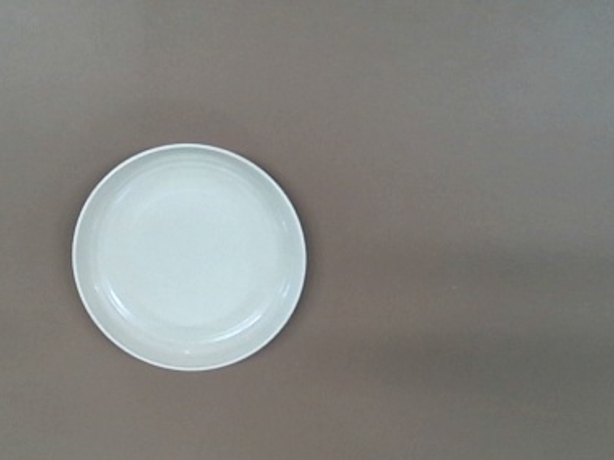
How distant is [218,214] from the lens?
1.780 ft

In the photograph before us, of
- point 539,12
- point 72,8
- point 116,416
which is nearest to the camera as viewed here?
point 72,8

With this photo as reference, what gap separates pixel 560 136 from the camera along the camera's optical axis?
561 mm

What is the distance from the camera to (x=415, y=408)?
1.963ft

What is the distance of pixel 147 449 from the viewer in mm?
586

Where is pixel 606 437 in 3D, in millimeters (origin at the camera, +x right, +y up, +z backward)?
(279, -196, -620)

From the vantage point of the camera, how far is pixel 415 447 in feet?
1.99

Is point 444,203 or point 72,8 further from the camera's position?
point 444,203

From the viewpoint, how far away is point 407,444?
605 millimetres

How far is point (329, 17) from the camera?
525mm

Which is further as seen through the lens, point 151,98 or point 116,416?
point 116,416

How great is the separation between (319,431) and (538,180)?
0.30 metres

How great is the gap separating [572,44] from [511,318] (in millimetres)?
235

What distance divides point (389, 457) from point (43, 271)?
36.9 cm

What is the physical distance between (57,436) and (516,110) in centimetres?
50.8

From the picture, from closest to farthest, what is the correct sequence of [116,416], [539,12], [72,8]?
[72,8], [539,12], [116,416]

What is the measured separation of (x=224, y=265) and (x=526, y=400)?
30.8 centimetres

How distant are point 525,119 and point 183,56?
0.29 m

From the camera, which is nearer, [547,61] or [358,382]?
[547,61]

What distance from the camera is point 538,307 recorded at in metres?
0.59

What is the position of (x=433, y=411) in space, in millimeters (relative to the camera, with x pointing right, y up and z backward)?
(117, -171, -601)

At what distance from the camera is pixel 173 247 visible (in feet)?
1.79

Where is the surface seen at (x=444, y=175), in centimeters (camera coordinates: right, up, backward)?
(11.5, 4.6, -55.9)
